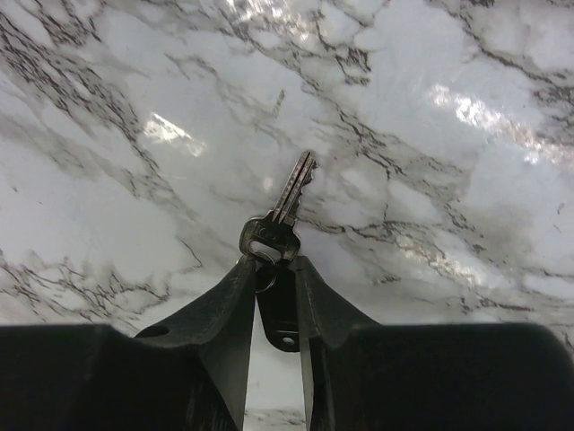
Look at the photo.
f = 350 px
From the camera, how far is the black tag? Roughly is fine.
16 cm.

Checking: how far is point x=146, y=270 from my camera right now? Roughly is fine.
17 cm.

